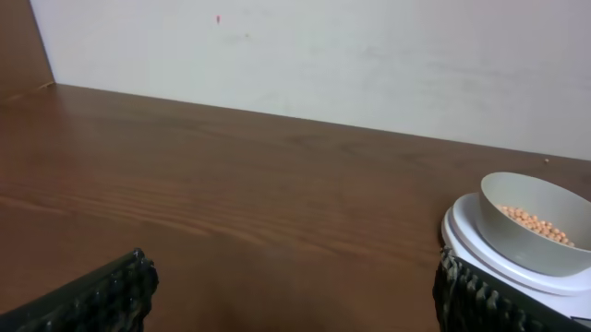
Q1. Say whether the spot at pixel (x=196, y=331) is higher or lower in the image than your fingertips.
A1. In the image, the spot at pixel (x=196, y=331) appears lower than the fingertips.

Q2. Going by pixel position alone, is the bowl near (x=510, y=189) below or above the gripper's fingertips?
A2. The bowl near (x=510, y=189) appears above the gripper's fingertips in the 2D image.

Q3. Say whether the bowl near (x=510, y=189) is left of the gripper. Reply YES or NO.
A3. NO.

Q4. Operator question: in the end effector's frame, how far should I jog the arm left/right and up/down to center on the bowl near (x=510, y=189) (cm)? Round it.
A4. In the tool frame, pointing the fingers straight at the bowl near (x=510, y=189) calls for a shift of 24 cm right and 10 cm down.

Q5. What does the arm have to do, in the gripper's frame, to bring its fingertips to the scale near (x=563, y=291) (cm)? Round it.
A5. To bring the fingertips to the scale, the gripper must move 24 cm right, 15 cm down and 12 cm forward.

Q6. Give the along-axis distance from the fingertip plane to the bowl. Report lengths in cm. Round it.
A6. Measured along the approach axis, the fingertips are short of the bowl by 22 cm.

